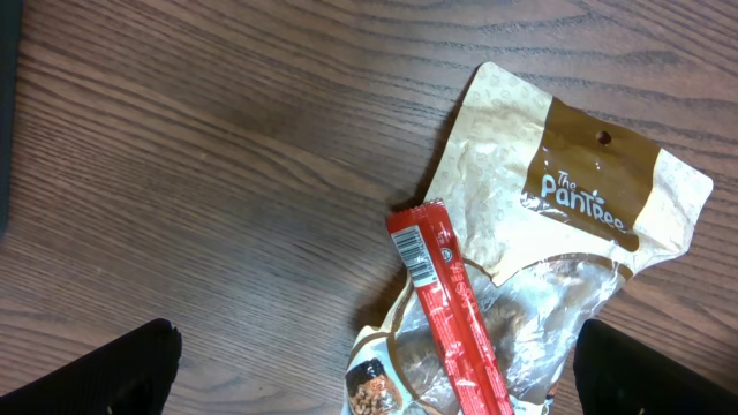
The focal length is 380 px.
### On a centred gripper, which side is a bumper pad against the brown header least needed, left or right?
left

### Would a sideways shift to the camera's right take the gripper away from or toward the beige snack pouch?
toward

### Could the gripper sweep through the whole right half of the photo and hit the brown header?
yes

